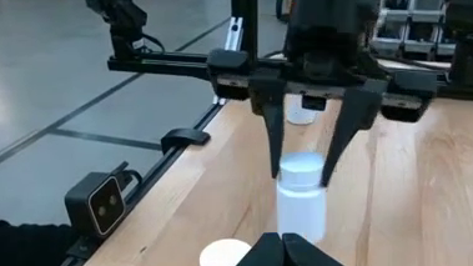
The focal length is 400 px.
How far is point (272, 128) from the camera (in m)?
0.317
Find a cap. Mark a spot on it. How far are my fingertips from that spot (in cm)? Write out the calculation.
Where the fingertips would meet: pixel (277, 248), depth ≈ 10.9 cm
Cap: pixel (302, 164), depth ≈ 31.0 cm
Ahead = object depth − fingertip depth = 31.0 − 10.9 = 20.1 cm
Right of the fingertips ≈ 3.8 cm
Down from the fingertips ≈ -3.1 cm
Straight-line distance = √(ahead² + right² + down²) = √(20.1² + 3.8² + (-3.1)²) = 20.7 cm
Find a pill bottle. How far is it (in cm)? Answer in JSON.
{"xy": [300, 119], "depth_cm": 55.4}
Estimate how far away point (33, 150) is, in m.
2.158
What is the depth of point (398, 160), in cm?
47.1
